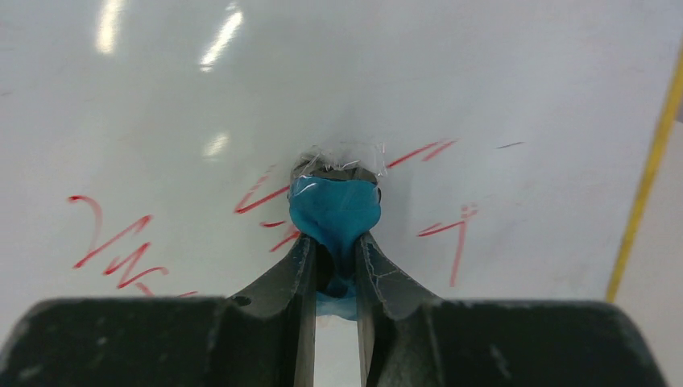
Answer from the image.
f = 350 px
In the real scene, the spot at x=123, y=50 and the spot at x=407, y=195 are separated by 12.1 centimetres, point to point.
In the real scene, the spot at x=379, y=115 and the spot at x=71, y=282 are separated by 15.5 centimetres, point to point.
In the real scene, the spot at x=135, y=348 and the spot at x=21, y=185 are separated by 14.3 centimetres, point to point.
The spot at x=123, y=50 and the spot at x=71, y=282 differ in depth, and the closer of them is the spot at x=123, y=50.
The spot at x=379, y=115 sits 14.0 centimetres from the camera.
